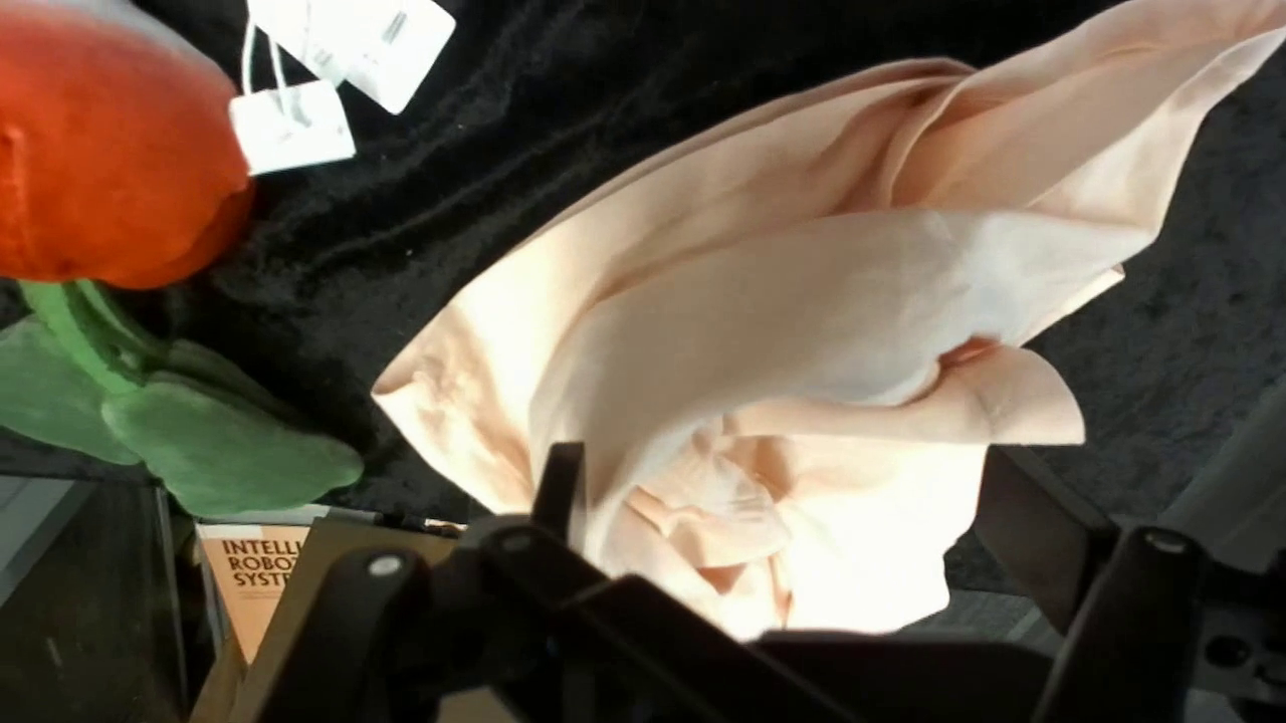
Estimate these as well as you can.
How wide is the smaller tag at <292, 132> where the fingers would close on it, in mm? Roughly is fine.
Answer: Probably around 28 mm.
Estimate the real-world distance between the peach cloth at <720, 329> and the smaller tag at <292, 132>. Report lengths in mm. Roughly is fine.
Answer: My estimate is 124 mm.
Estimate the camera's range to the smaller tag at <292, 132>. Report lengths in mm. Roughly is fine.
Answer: The camera is 194 mm from the smaller tag at <292, 132>.
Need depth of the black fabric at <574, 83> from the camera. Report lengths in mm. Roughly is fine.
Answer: The camera is 215 mm from the black fabric at <574, 83>.
